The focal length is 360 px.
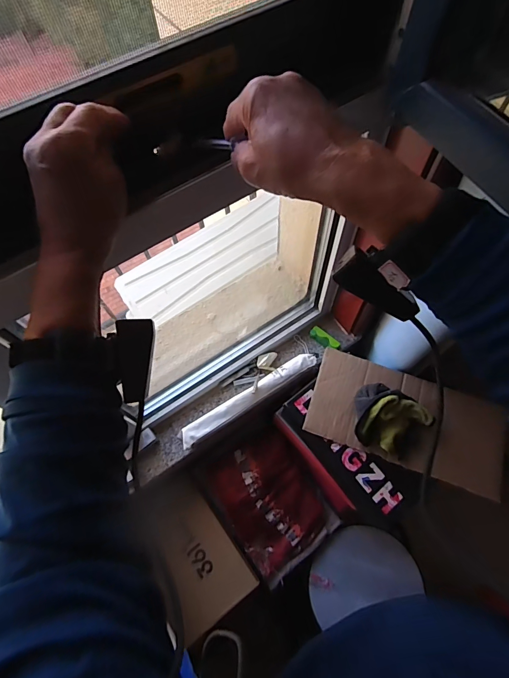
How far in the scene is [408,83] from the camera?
0.34 meters

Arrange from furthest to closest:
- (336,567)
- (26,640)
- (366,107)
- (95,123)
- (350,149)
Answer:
(336,567)
(366,107)
(95,123)
(350,149)
(26,640)

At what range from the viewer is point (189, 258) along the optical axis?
1.39 meters

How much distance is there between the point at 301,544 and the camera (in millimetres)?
892

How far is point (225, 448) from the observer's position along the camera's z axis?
0.92 meters

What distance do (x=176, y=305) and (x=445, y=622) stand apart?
44.29 inches

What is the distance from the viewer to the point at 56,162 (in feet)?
0.89

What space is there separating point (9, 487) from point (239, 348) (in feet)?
2.17

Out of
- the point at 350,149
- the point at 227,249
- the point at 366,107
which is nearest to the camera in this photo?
the point at 350,149

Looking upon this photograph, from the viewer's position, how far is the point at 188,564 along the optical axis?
0.84 metres

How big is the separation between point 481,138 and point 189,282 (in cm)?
111.4

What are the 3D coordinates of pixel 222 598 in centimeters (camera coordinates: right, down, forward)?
(-7.0, 57.7, 81.0)

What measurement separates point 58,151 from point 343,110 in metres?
0.35

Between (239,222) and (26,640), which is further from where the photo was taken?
(239,222)

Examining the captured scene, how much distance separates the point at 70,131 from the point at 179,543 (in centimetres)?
86.4

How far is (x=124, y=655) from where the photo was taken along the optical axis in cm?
19.6

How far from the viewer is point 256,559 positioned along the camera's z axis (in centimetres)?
87.1

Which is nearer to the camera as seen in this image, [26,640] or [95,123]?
[26,640]

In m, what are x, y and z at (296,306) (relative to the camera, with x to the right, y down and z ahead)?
(0.106, -0.081, 0.908)

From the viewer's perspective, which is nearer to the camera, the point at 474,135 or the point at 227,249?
the point at 474,135

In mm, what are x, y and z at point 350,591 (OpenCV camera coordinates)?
(239, 626, 905)

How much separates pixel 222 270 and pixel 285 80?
1.08 meters

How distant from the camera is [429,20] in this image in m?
0.29
